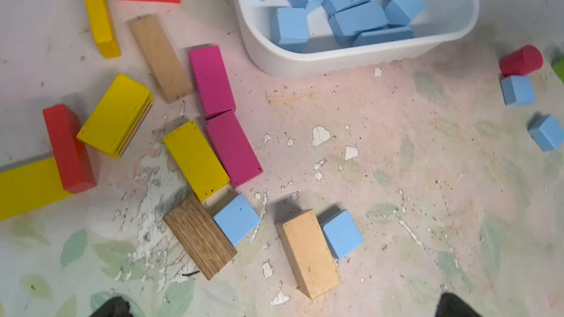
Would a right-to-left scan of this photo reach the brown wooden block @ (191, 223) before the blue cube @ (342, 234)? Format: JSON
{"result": "no"}
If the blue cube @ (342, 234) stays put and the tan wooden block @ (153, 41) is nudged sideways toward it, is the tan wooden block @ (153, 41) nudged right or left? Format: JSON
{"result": "right"}
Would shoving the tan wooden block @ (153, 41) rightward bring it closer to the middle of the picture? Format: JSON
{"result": "yes"}
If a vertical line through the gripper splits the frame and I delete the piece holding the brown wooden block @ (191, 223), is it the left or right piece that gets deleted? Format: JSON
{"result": "left"}
